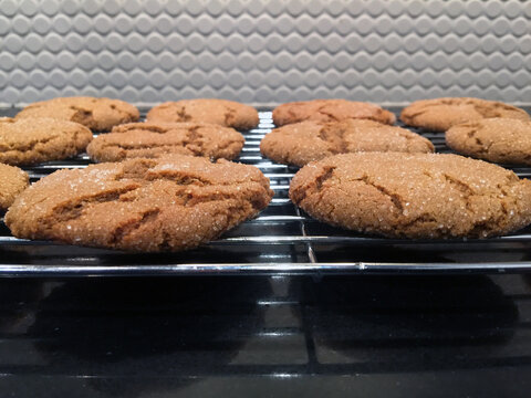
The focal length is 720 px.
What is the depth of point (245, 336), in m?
0.190
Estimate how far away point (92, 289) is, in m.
0.210
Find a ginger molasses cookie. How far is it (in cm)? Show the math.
Position in the image: (141, 203)
Endpoints: (6, 215), (271, 192)
Apparent size = sqrt((271 - 6)^2 + (215 - 192)^2) = 266 px
True size: about 7.8 cm
Depth = focal length * true size / apparent size = 720 * 7.8 / 266 = 21.1 cm
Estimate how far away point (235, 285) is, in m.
0.212
